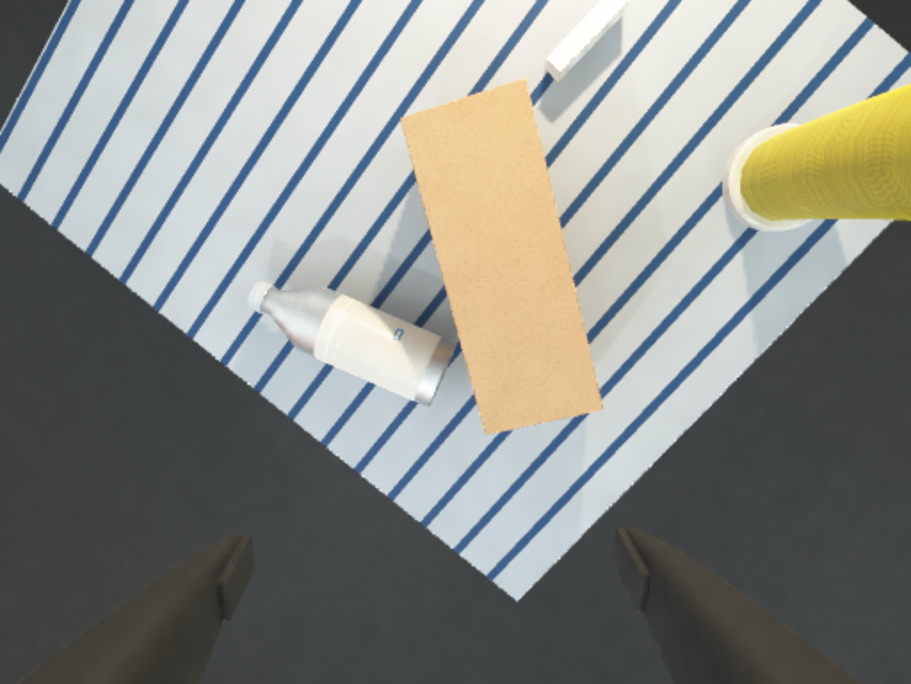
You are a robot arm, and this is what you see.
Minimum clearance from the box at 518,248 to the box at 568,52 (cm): 3.8
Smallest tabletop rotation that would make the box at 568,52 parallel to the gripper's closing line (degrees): 45
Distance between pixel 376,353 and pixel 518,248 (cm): 16.6
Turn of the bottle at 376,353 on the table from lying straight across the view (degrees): 22
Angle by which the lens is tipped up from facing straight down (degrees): 13
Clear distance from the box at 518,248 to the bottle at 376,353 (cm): 1.7
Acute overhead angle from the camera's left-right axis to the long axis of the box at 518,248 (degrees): 75
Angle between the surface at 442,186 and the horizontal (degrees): 0
